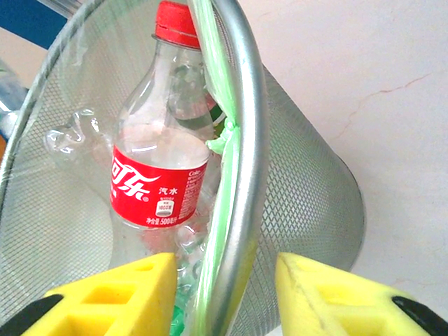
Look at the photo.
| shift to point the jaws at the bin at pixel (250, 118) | right 1 centimetre; up 5 centimetres |
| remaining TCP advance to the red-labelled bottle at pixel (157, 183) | 7 centimetres |
